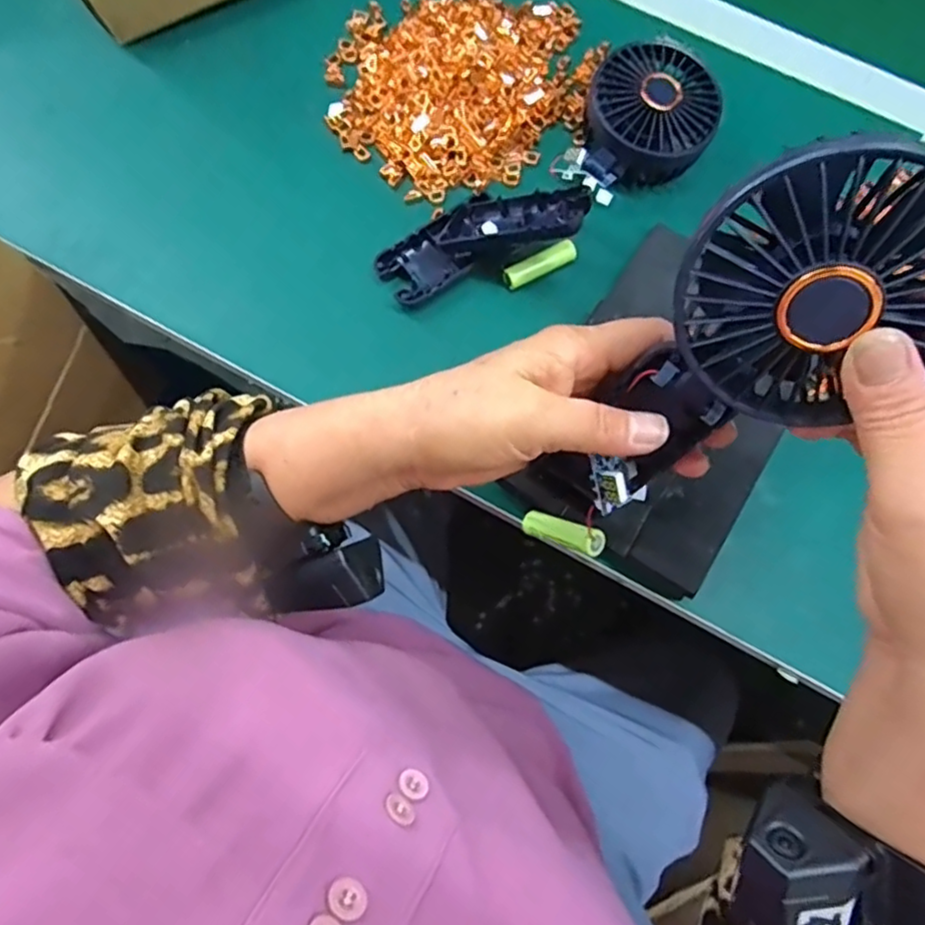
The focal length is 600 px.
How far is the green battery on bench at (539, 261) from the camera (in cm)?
40.6
